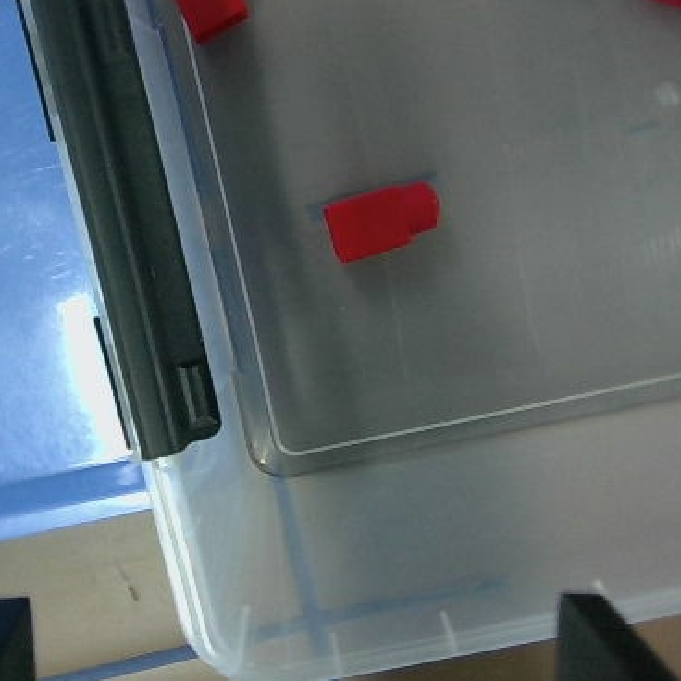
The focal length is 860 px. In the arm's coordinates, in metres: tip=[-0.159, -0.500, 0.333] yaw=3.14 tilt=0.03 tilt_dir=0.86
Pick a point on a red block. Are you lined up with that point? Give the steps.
Red block: pixel (374, 222)
Spot straight below the gripper: (268, 321)
Error right in the image ≈ 0.055 m
Error up in the image ≈ 0.056 m
Image right, in the arm's axes = (cos(yaw), sin(yaw)) = (cos(3.14), sin(3.14)) = (-1.000, 0.002)
Image up, in the arm's axes = (-sin(yaw), cos(yaw)) = (-0.002, -1.000)
Move = error right × image right + error up × image up = 0.055 × (-1.000, 0.002) + 0.056 × (-0.002, -1.000) = (-0.055, -0.056) m
New position = tip + move = (-0.159, -0.500) + (-0.055, -0.056) = (-0.214, -0.556) m
Length of the move = √((-0.055)² + (-0.056)²) = 0.078 m
Lined up (within 0.02 m)? 0.078 ≥ 0.02, so no
